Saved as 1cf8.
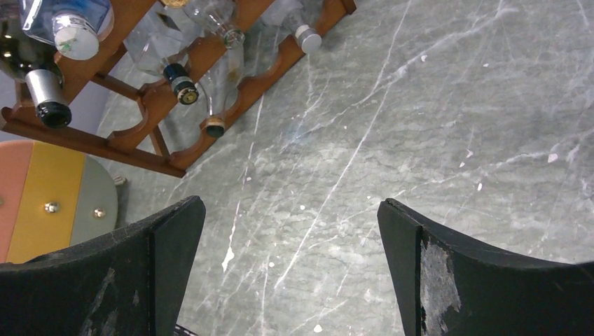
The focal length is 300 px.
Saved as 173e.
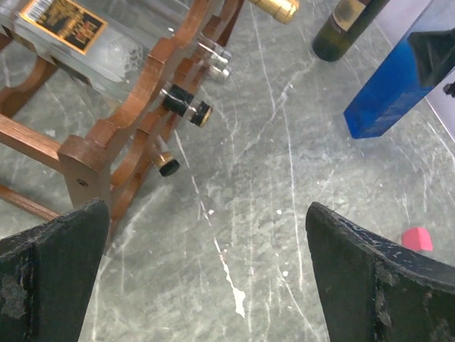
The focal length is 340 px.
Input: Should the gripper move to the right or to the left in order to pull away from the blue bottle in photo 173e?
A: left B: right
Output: A
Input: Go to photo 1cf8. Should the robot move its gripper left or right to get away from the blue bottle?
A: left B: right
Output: B
